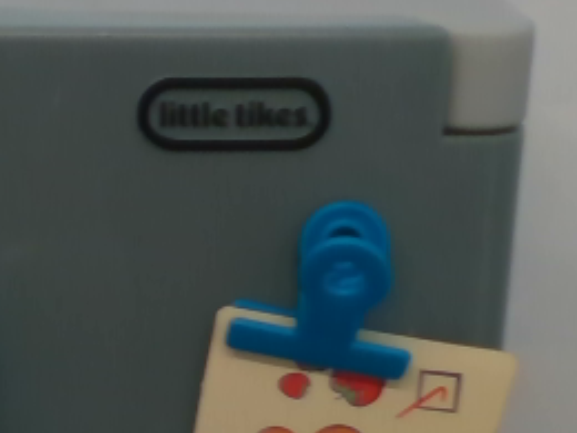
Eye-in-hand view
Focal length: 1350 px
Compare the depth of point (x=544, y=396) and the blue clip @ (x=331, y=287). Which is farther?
That would be point (x=544, y=396).
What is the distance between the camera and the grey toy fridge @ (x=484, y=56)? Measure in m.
Approximately 0.346 metres.
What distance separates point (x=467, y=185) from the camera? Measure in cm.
The depth is 35.2 centimetres.
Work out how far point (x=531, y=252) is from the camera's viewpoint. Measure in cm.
Somewhere near 61.1 centimetres.
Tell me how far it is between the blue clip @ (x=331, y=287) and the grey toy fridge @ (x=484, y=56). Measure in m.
About 0.069 metres.
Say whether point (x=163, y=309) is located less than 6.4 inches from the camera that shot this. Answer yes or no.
No.
